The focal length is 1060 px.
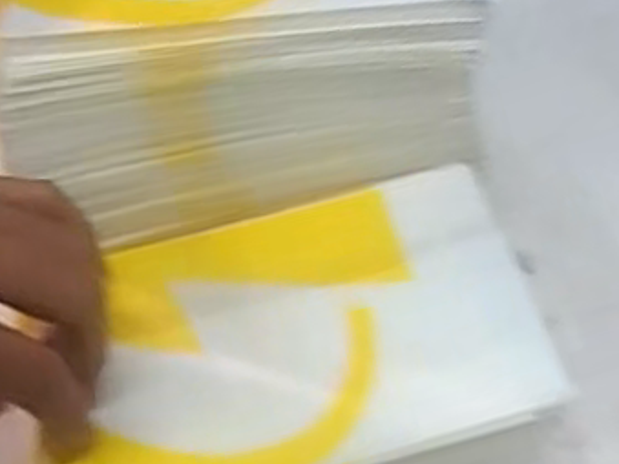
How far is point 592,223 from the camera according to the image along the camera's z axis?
1.627 ft

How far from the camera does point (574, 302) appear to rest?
474 mm

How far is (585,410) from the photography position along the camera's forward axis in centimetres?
44.2

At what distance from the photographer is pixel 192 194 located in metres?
0.414

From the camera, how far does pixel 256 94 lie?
1.273 feet

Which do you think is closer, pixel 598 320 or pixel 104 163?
pixel 104 163

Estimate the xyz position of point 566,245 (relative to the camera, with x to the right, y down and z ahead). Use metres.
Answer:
(0.122, 0.006, 0.490)

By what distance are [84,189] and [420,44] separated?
13.6 cm

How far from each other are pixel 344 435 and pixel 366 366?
0.030 m

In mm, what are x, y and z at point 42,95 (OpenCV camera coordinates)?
(-92, -48, 374)

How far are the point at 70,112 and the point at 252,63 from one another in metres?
0.066

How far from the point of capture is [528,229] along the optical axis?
494 mm

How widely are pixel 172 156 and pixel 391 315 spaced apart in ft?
0.331

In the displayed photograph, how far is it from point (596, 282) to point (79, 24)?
0.844ft

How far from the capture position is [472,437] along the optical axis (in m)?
0.358

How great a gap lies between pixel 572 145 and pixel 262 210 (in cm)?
17.2

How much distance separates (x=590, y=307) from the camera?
18.63 inches

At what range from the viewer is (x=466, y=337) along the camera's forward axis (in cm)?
38.0

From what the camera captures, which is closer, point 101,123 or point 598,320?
point 101,123

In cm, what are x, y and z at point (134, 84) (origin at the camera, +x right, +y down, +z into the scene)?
(-6.1, -5.2, 37.7)
